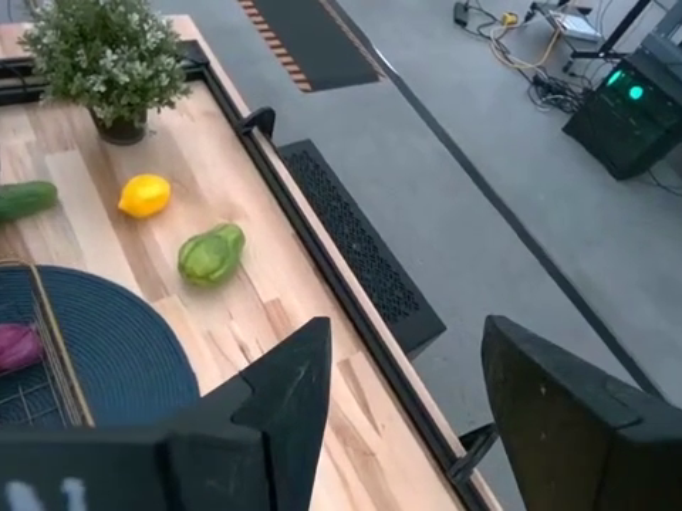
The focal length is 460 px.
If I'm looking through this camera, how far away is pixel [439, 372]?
160.5 cm

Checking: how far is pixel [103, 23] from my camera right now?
55.4 cm

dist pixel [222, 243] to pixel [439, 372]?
120.1 cm

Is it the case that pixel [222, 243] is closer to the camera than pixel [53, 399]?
No

